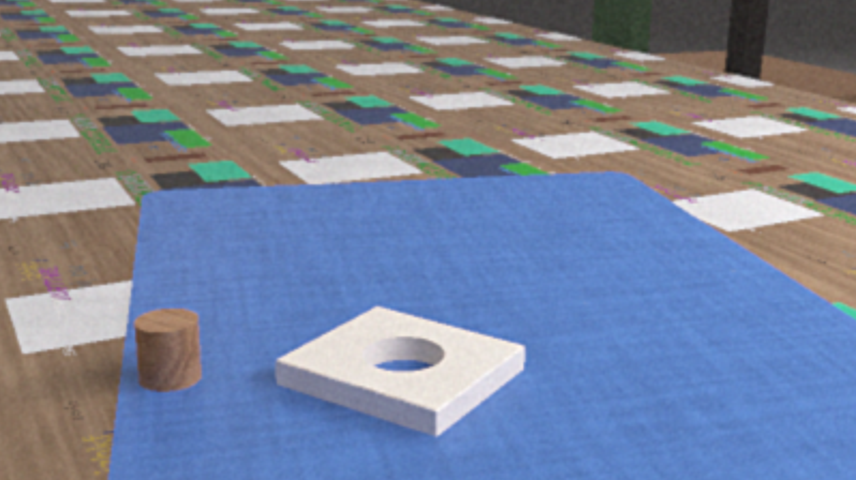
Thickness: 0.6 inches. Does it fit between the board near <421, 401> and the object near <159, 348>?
yes
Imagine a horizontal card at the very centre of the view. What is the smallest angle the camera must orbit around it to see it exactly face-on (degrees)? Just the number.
71
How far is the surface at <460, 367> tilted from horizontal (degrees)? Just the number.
0
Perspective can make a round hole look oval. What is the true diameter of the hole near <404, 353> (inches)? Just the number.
1.1
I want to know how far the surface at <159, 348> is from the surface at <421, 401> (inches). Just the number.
3.3
